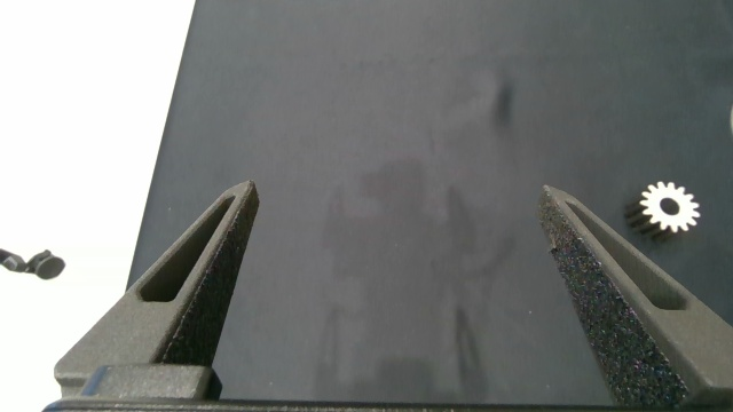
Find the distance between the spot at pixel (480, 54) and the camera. Measured from the camera, the spot at pixel (480, 54) is 39.4 centimetres away.
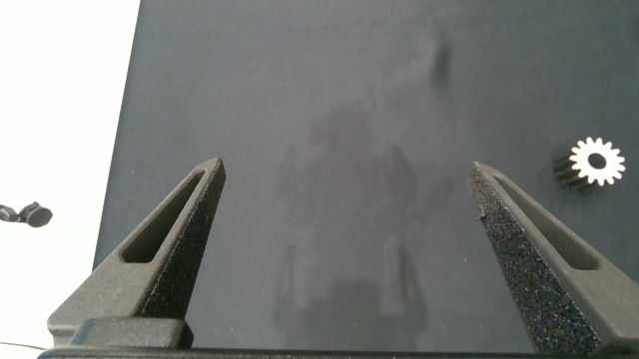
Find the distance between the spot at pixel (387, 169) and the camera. Measured from the camera, the spot at pixel (387, 169) is 31.6 centimetres away.
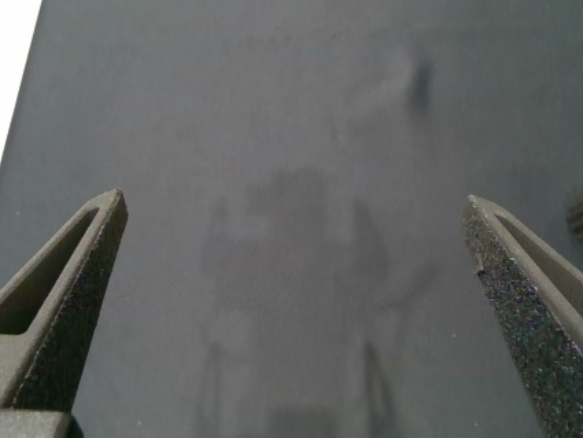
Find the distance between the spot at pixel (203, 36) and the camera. Measured from the camera, the spot at pixel (203, 36) is 40.3 centimetres away.
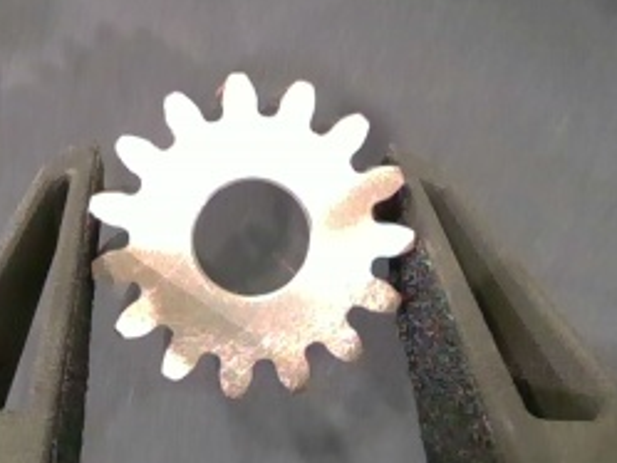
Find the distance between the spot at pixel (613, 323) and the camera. Measured from the camera, the spot at pixel (613, 323) is 19.5 centimetres away.
